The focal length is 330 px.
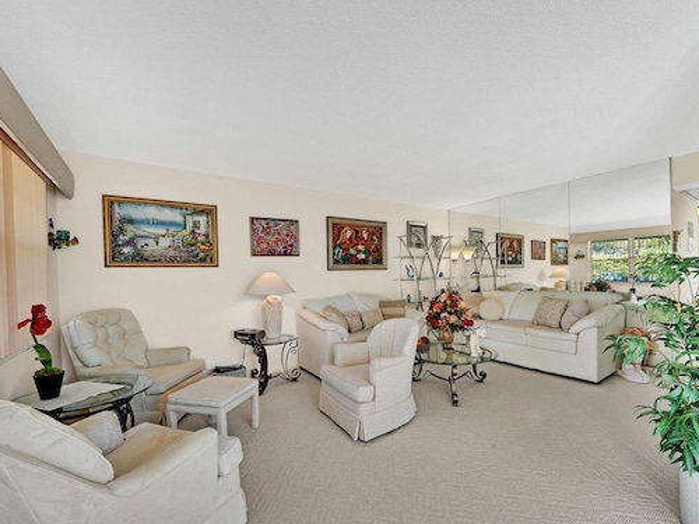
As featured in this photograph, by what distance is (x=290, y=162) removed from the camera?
11.9ft

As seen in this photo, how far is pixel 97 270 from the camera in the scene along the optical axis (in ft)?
11.3

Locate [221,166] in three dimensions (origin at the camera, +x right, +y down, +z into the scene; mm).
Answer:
(-1381, -1038, 3806)

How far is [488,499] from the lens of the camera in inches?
70.3

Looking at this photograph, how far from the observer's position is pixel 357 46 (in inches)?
68.8

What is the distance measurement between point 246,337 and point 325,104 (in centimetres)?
260

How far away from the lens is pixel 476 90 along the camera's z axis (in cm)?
213

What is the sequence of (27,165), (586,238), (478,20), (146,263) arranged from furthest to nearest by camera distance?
(586,238) > (146,263) > (27,165) > (478,20)

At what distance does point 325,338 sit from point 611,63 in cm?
335

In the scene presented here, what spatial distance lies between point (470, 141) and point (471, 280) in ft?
11.3

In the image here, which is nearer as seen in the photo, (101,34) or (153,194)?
(101,34)

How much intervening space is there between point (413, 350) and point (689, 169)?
355cm

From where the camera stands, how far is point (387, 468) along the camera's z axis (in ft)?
7.00

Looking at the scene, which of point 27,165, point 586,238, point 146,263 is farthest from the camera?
point 586,238

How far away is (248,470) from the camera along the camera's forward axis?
2219 millimetres

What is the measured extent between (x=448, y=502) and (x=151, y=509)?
1.48 meters

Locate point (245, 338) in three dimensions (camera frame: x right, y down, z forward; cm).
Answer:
(-115, 88, 379)

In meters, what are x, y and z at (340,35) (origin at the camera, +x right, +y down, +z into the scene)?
(-0.03, -1.11, 1.67)

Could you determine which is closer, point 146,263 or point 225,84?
point 225,84

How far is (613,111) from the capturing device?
7.73 feet

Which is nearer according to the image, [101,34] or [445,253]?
[101,34]

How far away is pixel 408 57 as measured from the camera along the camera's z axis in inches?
71.9

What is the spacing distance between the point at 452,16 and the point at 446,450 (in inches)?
104
